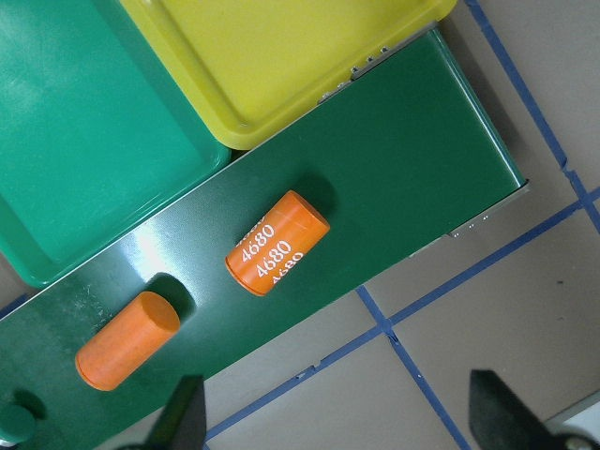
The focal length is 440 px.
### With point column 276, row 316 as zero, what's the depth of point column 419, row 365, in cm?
8.0cm

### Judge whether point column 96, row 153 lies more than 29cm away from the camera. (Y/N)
Y

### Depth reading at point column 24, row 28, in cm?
42.1cm

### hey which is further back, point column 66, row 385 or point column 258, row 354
Point column 258, row 354

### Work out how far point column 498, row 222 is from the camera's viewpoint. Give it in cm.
44.5cm

